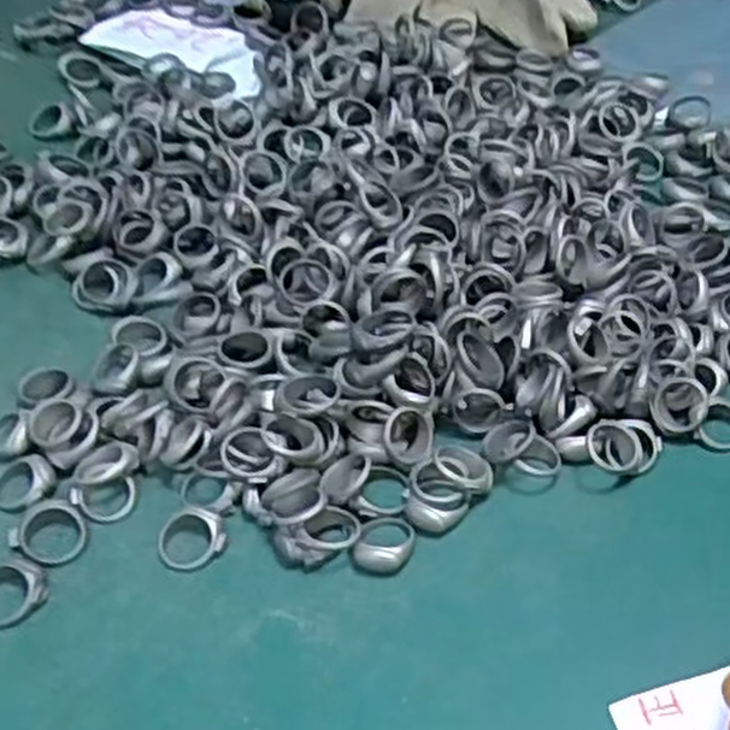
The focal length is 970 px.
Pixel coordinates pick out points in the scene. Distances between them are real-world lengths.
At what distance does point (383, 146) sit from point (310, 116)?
57 mm

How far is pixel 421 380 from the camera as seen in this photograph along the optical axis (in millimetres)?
380

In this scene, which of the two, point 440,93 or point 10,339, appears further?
point 440,93

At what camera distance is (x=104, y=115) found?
563 mm

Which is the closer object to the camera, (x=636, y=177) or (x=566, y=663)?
(x=566, y=663)

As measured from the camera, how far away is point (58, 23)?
25.18 inches

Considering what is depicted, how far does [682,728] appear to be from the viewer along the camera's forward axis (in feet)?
0.911

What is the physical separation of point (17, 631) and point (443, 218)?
0.777ft

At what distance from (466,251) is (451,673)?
7.96 inches

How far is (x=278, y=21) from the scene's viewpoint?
2.033ft

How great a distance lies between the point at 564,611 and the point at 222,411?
0.507ft

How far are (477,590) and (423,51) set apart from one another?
0.337 meters

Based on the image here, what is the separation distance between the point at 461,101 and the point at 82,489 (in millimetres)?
280

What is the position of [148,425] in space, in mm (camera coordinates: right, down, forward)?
(-79, 25, 384)

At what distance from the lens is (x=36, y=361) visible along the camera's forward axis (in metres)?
0.434

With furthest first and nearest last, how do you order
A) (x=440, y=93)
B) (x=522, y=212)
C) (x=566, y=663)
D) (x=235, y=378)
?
(x=440, y=93), (x=522, y=212), (x=235, y=378), (x=566, y=663)

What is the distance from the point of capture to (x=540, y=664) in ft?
0.991

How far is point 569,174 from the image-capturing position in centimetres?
45.9

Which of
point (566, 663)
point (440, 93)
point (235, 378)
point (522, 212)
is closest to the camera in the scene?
point (566, 663)

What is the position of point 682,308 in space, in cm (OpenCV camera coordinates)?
(13.5, -2.4, 40.5)

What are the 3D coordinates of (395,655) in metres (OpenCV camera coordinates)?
(0.010, 0.096, 0.312)

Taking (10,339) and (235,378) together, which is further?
(10,339)

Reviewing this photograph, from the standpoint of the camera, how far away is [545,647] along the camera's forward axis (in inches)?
12.07
